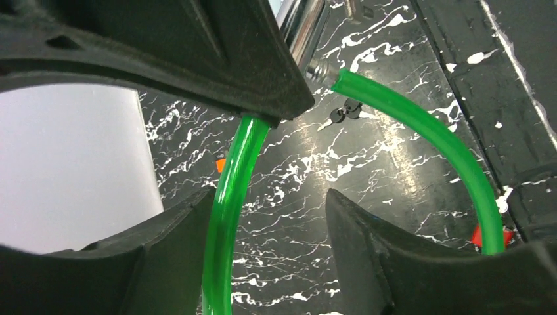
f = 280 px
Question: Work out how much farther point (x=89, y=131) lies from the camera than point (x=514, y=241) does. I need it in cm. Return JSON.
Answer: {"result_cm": 37.6}

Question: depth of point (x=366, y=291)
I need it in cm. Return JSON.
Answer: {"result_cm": 8.6}

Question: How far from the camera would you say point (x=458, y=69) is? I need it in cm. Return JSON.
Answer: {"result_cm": 37.2}

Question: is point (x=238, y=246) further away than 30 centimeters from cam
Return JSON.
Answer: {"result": true}

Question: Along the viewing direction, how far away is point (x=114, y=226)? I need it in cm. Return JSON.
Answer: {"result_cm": 67.9}

